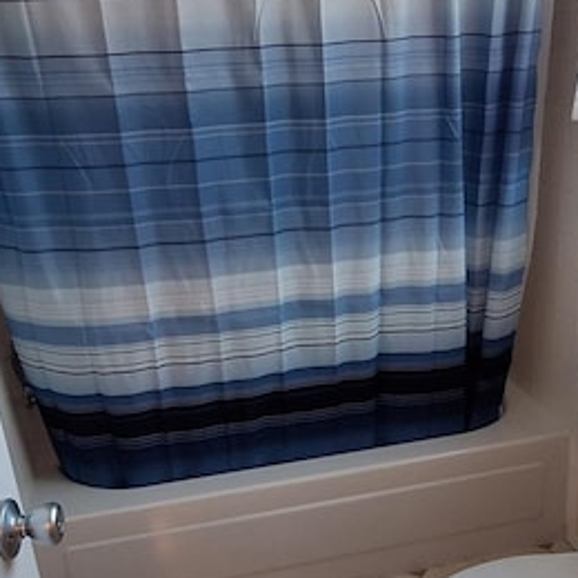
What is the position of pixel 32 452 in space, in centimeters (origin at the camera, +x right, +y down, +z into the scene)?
(-72, 47, 201)

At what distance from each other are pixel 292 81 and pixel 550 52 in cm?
69

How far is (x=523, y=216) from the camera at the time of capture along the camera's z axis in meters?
1.83

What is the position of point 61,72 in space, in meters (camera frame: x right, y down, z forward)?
(-0.48, -0.46, 1.58)

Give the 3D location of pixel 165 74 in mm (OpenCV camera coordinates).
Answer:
(-264, -461, 1600)

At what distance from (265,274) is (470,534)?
3.07 feet

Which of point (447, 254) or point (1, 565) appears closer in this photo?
point (1, 565)

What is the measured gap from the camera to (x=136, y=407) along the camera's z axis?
5.98 ft

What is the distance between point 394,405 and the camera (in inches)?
77.0

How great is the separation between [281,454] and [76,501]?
1.79 ft

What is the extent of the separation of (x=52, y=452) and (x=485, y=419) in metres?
1.24

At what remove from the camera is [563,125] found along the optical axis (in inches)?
71.2

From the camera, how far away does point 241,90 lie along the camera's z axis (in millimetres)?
1638

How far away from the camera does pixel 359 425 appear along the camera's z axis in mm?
1947

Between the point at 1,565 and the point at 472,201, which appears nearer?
the point at 1,565

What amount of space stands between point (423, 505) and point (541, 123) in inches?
41.9

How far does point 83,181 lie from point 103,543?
883 mm

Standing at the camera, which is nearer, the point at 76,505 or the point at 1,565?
the point at 1,565

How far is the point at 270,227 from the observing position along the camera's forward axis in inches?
68.5

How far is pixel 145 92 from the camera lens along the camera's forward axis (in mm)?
1603

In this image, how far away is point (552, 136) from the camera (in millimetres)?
1861
